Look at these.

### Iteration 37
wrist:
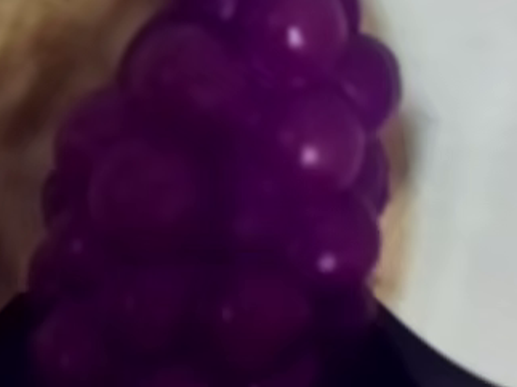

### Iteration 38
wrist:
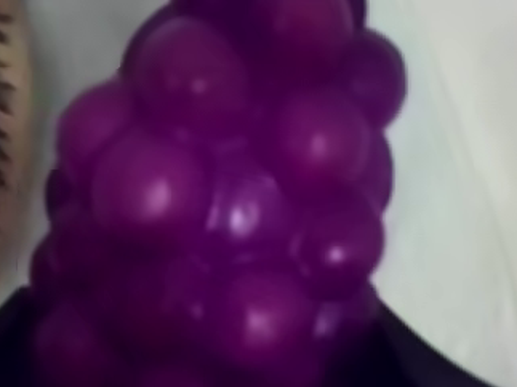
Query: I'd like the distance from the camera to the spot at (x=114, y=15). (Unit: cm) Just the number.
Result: 31.5
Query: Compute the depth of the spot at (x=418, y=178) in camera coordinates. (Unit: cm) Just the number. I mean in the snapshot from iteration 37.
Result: 20.6
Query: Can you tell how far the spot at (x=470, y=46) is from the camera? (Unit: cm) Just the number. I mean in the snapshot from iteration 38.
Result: 39.2
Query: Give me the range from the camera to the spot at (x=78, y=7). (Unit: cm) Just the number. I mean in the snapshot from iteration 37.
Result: 15.8
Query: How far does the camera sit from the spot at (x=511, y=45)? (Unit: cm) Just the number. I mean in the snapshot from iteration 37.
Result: 20.0
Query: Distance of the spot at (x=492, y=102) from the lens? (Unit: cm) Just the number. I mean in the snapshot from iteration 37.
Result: 20.5
